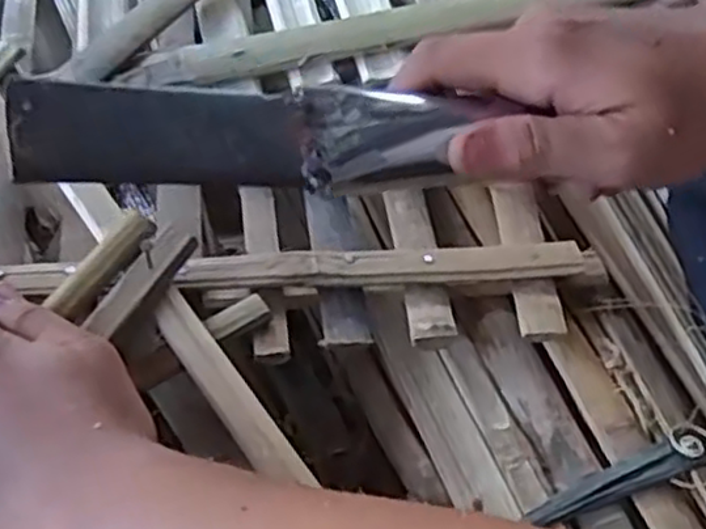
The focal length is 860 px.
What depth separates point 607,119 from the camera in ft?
0.926

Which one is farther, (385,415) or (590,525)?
(385,415)

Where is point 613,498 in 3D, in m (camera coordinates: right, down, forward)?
(0.109, 0.098, 0.366)

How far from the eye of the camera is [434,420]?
401 millimetres

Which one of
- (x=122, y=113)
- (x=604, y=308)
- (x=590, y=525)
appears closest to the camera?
(x=122, y=113)

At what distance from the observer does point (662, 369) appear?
0.405 metres

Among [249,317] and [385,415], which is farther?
[385,415]

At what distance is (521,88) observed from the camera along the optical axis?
289 mm

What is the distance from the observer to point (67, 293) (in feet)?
1.161

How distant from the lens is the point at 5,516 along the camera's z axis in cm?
27.3

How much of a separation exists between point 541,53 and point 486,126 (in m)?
0.030

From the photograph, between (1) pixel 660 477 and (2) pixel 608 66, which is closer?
(2) pixel 608 66

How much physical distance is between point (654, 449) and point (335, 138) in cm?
20.7

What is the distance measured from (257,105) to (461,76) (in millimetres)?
72

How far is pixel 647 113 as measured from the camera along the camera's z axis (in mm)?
279

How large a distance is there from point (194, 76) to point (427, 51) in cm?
17.2

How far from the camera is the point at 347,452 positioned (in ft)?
1.439

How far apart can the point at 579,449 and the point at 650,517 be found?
3.9cm

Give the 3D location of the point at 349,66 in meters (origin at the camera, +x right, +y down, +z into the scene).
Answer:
(-0.002, -0.104, 0.448)

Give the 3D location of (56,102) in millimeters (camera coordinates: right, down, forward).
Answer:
(-90, -49, 255)

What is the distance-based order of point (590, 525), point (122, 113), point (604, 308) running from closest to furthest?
1. point (122, 113)
2. point (590, 525)
3. point (604, 308)

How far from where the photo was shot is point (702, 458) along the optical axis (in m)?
0.374

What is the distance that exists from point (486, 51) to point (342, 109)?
0.053 metres
